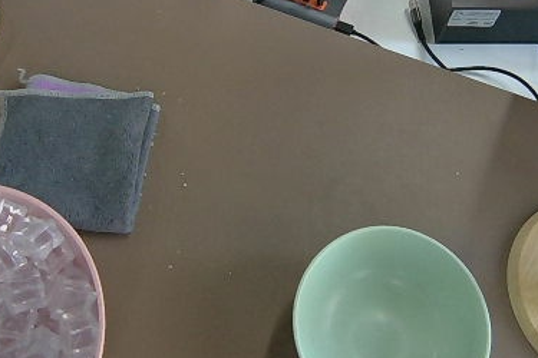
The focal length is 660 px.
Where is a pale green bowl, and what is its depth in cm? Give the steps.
Location: (389, 310)
Edge pixels: (294, 328), (489, 328)
Span in the image = 489 - 294 = 195 px
Physical span ≈ 13.3 cm
Distance from the camera = focal length · physical span / span in the image = 660 · 13.3 / 195 = 45.0 cm
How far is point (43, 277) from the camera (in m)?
0.43
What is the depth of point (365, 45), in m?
0.61
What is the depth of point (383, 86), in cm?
59.3
